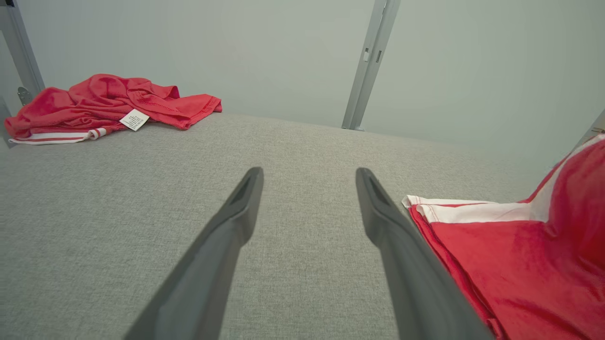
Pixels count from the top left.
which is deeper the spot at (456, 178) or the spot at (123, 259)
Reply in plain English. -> It would be the spot at (456, 178).
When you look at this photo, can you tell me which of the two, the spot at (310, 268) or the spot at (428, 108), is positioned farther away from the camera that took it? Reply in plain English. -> It's the spot at (428, 108).
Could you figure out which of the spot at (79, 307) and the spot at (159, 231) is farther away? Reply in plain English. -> The more distant is the spot at (159, 231).
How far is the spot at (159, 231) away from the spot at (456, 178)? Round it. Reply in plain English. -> 41 cm
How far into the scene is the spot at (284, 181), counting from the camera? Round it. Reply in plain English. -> 29 cm or so.
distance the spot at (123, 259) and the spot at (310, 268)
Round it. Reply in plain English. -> They're about 15 cm apart.
